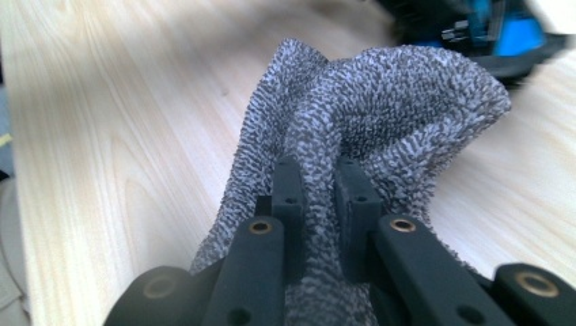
Q1. Report the point-to-point distance between the spot at (268, 45) and the grey textured cloth located at (379, 102). A rough figure will do. Say it as you would aloud.
A1. Fifteen centimetres

Q2. Tell me: the spot at (48, 113) or the spot at (538, 46), which is nearer the camera?
A2. The spot at (538, 46)

Q3. How far back from the lens is the spot at (268, 45)? A rough figure will do. Say it as you would aloud.
A3. Twenty-one centimetres

Q4. Which one's further back, the grey textured cloth located at (379, 102) or the spot at (549, 253)?
A4. The spot at (549, 253)

Q5. 7 centimetres — is the spot at (556, 155) closer than that to the camera?
A5. No

Q6. If I drew a straight line from the spot at (549, 253) to the spot at (68, 306), how long would it be? A rough figure will do. Say it as you would aloud.
A6. Twenty-three centimetres

